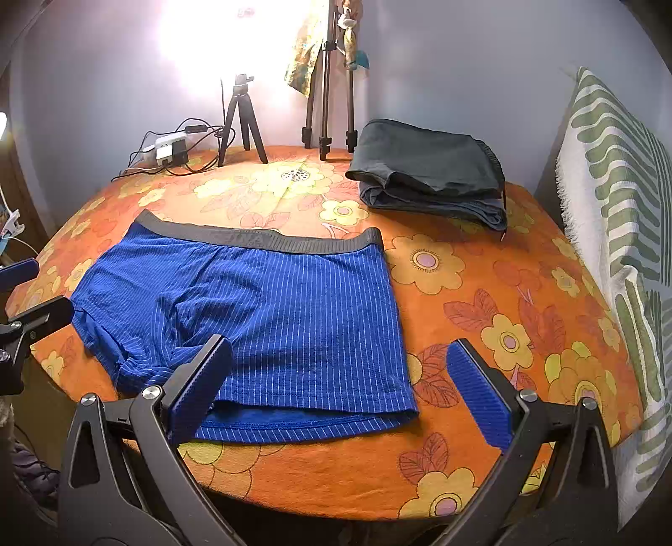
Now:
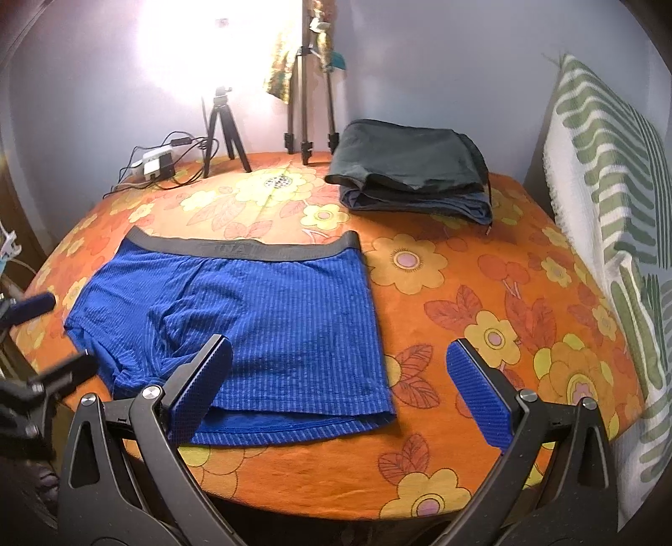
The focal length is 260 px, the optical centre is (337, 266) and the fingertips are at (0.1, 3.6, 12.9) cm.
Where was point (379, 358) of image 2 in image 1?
[401, 355]
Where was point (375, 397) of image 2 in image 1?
[399, 395]
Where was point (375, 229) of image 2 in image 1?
[394, 228]
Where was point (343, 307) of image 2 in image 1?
[366, 303]
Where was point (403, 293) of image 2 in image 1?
[423, 292]
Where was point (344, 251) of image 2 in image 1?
[366, 247]
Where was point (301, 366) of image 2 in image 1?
[322, 361]
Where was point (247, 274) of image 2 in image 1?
[265, 264]
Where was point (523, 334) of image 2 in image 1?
[535, 339]
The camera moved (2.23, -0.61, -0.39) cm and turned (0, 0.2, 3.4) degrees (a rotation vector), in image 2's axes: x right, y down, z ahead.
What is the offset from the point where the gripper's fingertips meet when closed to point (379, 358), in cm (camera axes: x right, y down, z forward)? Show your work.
Match in image 1: (401, 355)
Lens distortion: too large to triangulate
Depth by eye ≈ 20.8 cm
Right of the camera ≈ 3.5 cm
Down from the camera ≈ 7.8 cm
From the fingertips = (right, down, depth) − fingertips = (3.5, 7.8, 20.8) − (0.1, 3.6, 12.9) = (3.4, 4.2, 7.9) cm
Would the fingertips close on that exact spot? no
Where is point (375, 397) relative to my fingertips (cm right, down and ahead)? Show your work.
Match in image 1: (399, 395)
Lens distortion: too large to triangulate
Depth by eye ≈ 17.6 cm
Right of the camera ≈ 2.9 cm
Down from the camera ≈ 9.9 cm
From the fingertips = (right, down, depth) − fingertips = (2.9, 9.9, 17.6) − (0.1, 3.6, 12.9) = (2.8, 6.3, 4.7) cm
Would the fingertips close on that exact spot? no
